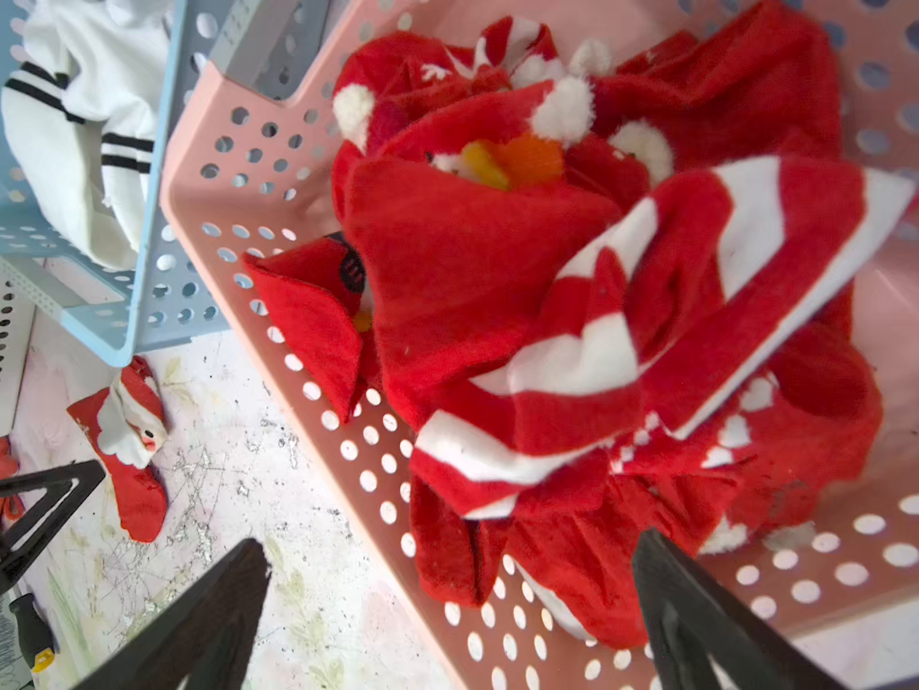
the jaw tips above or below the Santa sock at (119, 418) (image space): below
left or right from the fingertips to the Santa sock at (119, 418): left
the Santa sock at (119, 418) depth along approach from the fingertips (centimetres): 20.3
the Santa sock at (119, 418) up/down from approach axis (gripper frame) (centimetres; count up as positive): -11.9
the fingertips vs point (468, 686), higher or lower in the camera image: higher
